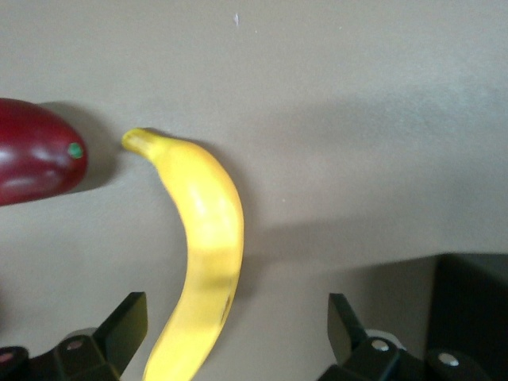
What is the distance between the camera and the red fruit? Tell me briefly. About 17.1 cm.
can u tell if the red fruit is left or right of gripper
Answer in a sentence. Pretty sure it's left.
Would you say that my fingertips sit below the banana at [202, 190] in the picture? Yes.
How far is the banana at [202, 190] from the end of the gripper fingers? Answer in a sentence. The fingertips are 7.1 cm from the banana.
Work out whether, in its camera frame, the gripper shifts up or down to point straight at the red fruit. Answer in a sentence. That's a move up.
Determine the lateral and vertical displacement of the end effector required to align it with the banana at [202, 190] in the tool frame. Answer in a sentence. You'd move 2.2 cm left and 6.2 cm up.
